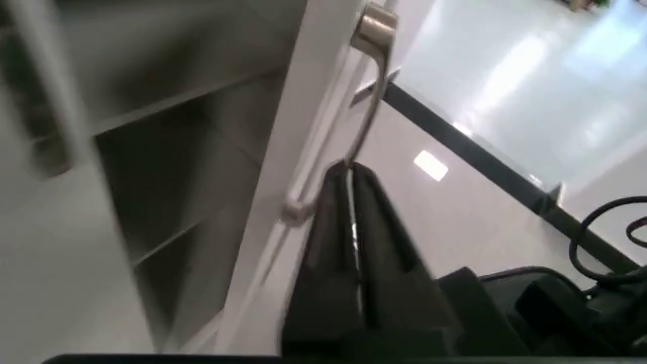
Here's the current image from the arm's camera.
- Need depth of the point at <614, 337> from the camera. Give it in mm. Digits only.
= 203
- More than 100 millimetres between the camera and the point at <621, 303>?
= Yes.
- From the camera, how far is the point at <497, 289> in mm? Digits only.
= 263
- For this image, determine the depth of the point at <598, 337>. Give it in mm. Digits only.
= 204
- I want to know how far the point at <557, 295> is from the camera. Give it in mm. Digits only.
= 226
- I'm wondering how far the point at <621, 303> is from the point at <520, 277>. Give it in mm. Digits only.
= 59
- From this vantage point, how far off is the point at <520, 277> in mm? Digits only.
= 258
